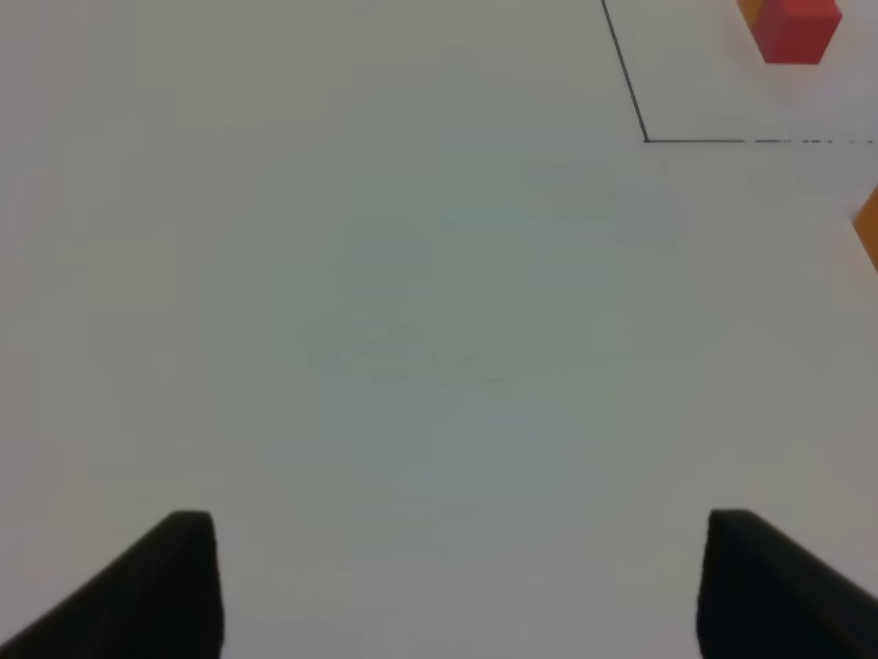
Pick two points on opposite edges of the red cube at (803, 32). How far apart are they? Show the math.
Actual size ≈ 5.6 cm
Opposite edges: (753, 32), (833, 32)
Size in the image = 833 − 753 = 80 px
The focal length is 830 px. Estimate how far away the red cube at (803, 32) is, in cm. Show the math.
Distance = focal length × actual size ÷ size in the image = 830 × 5.6 ÷ 80 = 58.1 cm
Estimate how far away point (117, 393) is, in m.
0.391
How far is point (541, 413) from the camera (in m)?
0.404
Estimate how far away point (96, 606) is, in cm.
9.3
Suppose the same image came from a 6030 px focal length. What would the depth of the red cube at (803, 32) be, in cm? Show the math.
Distance = focal length × actual size ÷ size in the image = 6030 × 5.6 ÷ 80 = 422.1 cm
